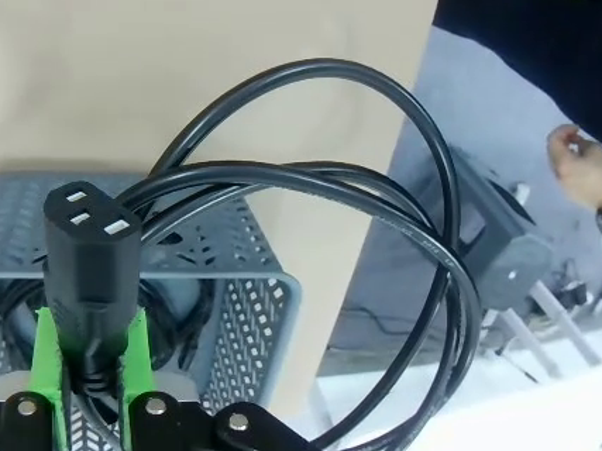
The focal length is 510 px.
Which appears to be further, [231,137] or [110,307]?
[231,137]

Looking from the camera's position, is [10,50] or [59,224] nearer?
[59,224]

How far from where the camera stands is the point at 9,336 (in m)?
0.39

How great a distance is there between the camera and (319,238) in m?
0.45

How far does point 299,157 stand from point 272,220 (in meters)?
0.06

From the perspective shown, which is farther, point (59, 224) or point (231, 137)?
point (231, 137)

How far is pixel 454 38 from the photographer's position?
135.8 centimetres

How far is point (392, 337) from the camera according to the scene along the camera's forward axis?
2.05 meters

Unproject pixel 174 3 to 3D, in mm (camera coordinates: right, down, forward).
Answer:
(-80, -142, 300)

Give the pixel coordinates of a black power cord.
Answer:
[377, 206]

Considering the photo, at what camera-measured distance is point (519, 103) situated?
5.092 ft

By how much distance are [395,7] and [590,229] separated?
214.7 cm

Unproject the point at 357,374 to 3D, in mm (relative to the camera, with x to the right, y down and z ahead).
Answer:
(246, 632, 2120)

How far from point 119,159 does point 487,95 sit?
139.5cm

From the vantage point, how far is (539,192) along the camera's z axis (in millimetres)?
1824

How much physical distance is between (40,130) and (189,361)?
10.06 inches

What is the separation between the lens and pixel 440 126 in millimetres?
1516

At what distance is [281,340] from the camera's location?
334mm
